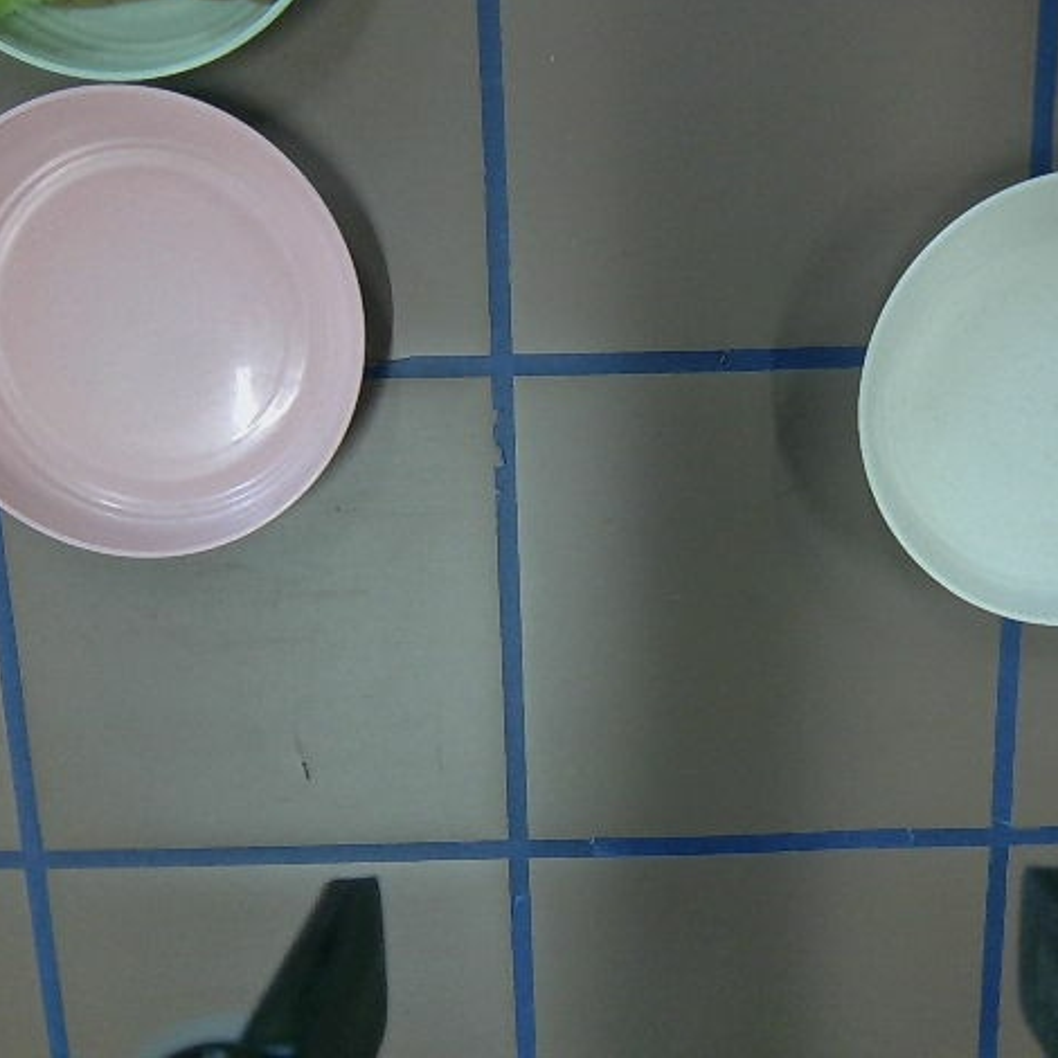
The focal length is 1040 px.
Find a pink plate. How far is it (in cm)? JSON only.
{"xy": [129, 305], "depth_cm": 47.2}
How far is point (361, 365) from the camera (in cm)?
46.3
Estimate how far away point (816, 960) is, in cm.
53.8
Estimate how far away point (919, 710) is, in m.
0.511
